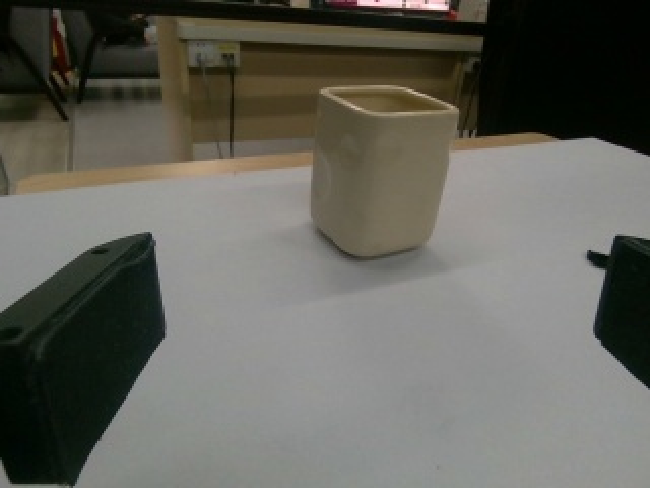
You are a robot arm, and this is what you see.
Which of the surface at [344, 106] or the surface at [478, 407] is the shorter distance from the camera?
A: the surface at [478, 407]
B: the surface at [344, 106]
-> A
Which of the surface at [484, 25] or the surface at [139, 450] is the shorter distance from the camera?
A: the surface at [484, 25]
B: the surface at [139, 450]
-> B
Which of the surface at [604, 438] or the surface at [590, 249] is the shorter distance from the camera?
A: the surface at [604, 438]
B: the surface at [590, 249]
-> A
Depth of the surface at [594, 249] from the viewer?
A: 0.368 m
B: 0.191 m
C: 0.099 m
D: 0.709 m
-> A
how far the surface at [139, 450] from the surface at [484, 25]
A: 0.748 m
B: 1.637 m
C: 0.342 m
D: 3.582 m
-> B
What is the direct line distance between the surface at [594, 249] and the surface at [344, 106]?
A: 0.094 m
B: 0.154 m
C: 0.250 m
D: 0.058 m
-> C
